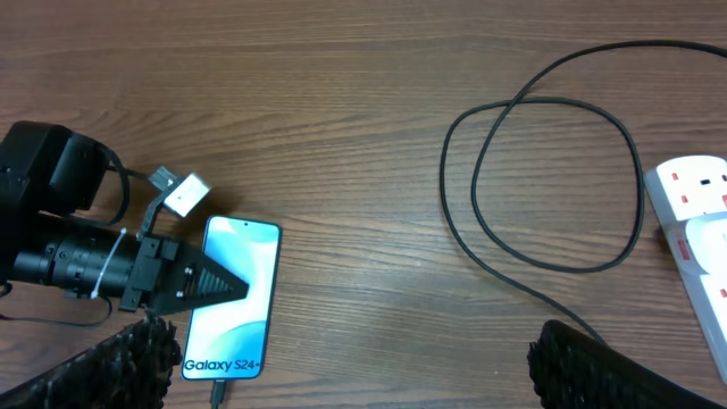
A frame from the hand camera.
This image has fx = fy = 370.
whats the distance gripper tips -> the phone near (x=228, y=324)
[inches]
Answer:
12.5 inches
For the next grasp on the adapter near (x=687, y=181), shift left or shift right?
Answer:
right
Guess how far the adapter near (x=687, y=181) is from the lens. [inches]
Answer:
13.3 inches
